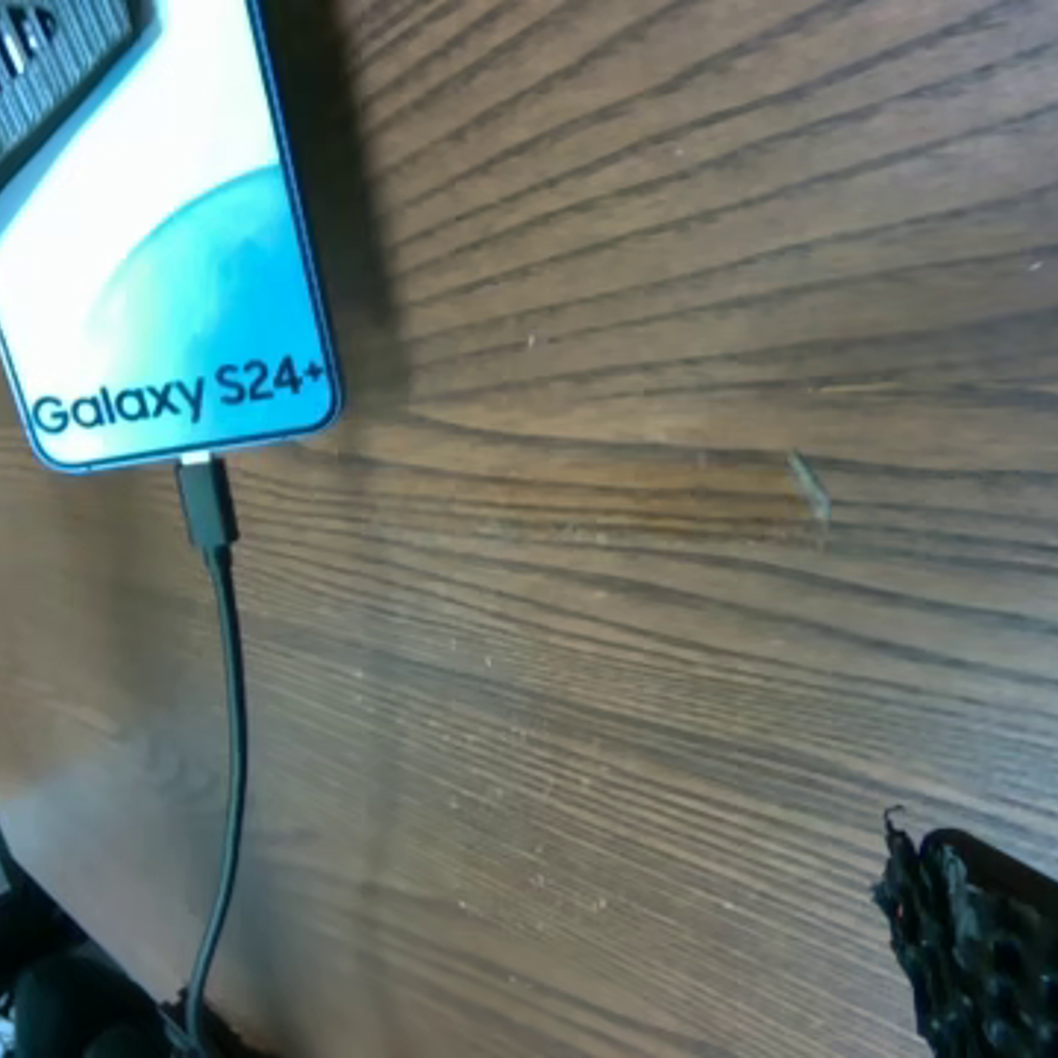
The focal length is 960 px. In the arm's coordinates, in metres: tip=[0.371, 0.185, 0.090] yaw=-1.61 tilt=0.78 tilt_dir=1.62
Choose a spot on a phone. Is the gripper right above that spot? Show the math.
Phone: at (145, 268)
Going straight down, the gripper lands at: (873, 532)
Error right in the image ≈ -0.141 m
Error up in the image ≈ 0.027 m
Image right, in the arm's axes = (cos(yaw), sin(yaw)) = (cos(-1.61), sin(-1.61)) = (-0.039, -0.999)
Image up, in the arm's axes = (-sin(yaw), cos(yaw)) = (0.999, -0.039)
Move = error right × image right + error up × image up = -0.141 × (-0.039, -0.999) + 0.027 × (0.999, -0.039) = (0.032, 0.140) m
Target = tip + move = (0.371, 0.185) + (0.032, 0.140) = (0.403, 0.325) m
Distance to move = √(0.032² + 0.140²) = 0.144 m
Lined up (within 0.02 m)? 0.144 ≥ 0.02, so no
